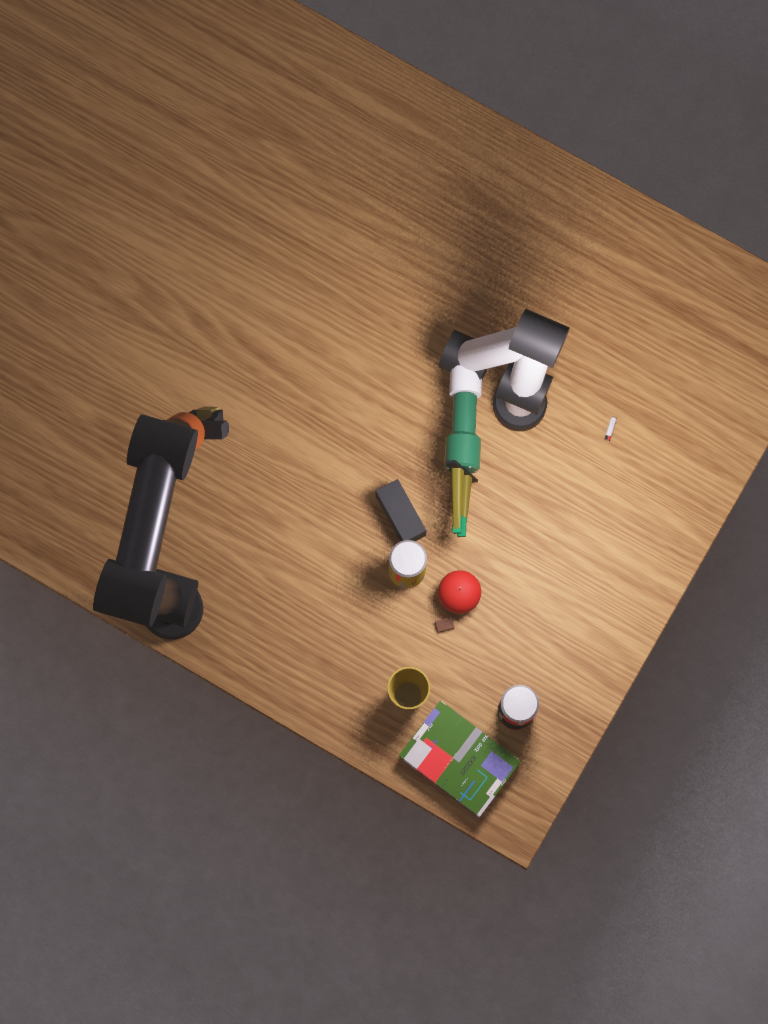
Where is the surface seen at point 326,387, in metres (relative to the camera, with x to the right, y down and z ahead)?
(-0.105, -0.227, 4.249)

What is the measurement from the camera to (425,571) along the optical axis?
4154 mm

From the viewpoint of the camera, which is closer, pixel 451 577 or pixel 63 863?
pixel 451 577

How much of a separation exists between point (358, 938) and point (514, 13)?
6.641ft

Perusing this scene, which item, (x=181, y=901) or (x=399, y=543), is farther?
(x=181, y=901)

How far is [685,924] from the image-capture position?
4.731 m

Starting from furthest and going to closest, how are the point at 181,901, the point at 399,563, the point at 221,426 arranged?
1. the point at 181,901
2. the point at 399,563
3. the point at 221,426

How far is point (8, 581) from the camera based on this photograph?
4866 millimetres

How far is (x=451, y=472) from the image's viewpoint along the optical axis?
414.8 centimetres

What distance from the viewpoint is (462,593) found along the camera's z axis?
4.104m

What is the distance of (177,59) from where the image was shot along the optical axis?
14.351 ft

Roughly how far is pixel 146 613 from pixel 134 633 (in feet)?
1.945

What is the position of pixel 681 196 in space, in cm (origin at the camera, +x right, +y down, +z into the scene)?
(64.2, -68.1, 503.9)

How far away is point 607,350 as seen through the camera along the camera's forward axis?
426.5 centimetres

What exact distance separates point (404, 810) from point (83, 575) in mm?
968

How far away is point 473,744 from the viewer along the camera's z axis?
408.6 cm

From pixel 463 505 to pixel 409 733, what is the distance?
0.414m
